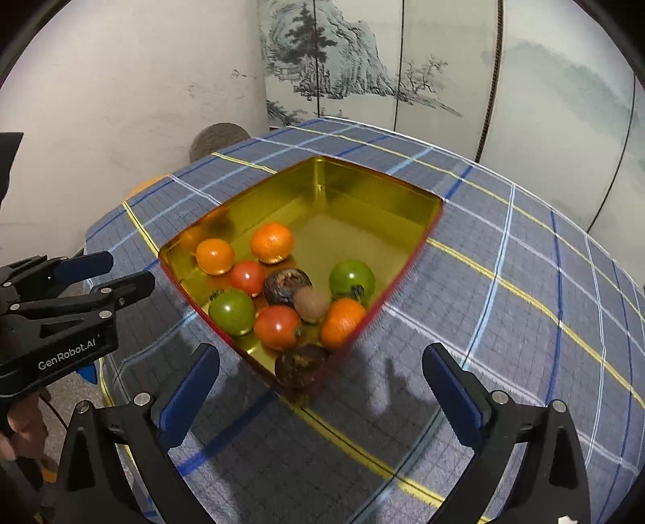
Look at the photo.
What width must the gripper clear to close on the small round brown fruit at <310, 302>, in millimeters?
27 mm.
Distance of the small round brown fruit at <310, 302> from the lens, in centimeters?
17.2 cm.
